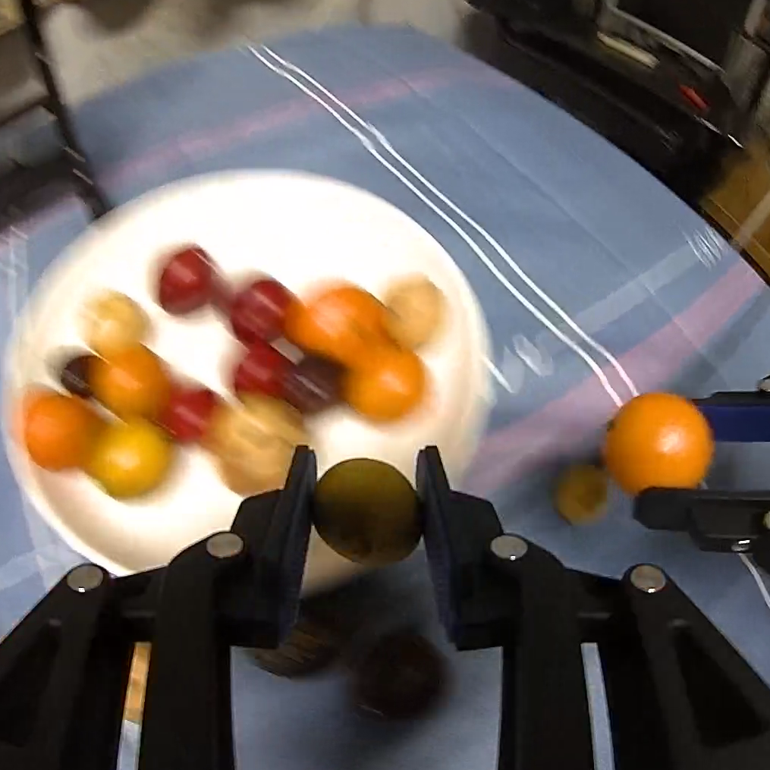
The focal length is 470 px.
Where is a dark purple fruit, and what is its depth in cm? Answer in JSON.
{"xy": [315, 380], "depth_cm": 20.2}
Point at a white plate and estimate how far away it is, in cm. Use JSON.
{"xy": [303, 229], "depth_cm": 29.0}
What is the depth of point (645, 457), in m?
0.12
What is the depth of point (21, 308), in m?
0.27
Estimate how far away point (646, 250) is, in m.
0.30
